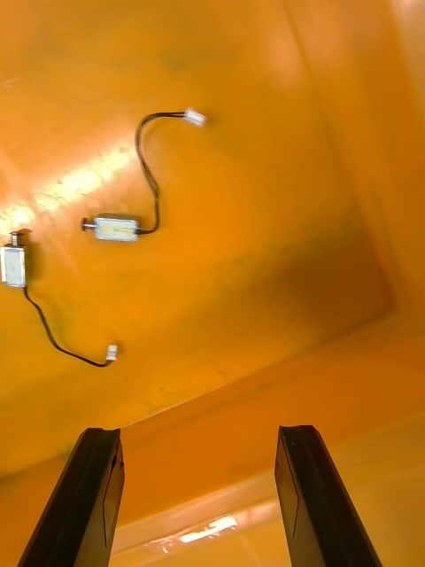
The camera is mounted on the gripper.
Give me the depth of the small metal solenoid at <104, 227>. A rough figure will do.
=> The small metal solenoid at <104, 227> appears at a camera distance of 17 centimetres.
